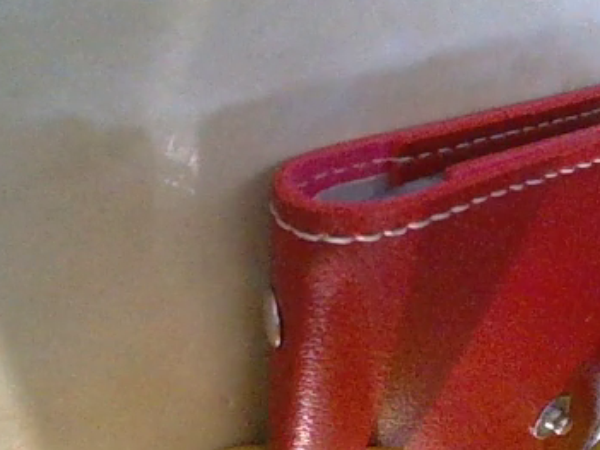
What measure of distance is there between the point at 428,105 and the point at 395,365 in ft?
0.104

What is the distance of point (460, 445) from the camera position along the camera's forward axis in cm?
9.8

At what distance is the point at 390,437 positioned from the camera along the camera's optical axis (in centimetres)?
8.6

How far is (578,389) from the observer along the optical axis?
113mm

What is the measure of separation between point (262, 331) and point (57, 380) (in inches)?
0.98

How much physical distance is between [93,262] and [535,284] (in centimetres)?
5.6

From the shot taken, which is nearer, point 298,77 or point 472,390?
point 298,77

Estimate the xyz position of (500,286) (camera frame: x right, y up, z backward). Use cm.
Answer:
(2.5, -0.8, -8.3)

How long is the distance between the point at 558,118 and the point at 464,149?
0.69 inches

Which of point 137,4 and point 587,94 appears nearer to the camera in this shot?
point 137,4

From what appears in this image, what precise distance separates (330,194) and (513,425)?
0.055 meters

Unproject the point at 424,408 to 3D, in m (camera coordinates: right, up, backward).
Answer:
(0.016, -0.024, -0.087)

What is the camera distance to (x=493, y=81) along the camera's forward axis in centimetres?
8.8

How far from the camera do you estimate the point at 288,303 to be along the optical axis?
0.231 feet

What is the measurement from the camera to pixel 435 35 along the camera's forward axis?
78 millimetres

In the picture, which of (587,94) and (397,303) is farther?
(587,94)

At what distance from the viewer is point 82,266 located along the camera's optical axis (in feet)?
0.213

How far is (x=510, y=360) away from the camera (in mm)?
94

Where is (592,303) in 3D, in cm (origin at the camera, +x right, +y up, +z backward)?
(4.4, -1.2, -10.1)

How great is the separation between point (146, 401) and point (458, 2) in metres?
0.059

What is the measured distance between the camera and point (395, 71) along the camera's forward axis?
3.04 inches
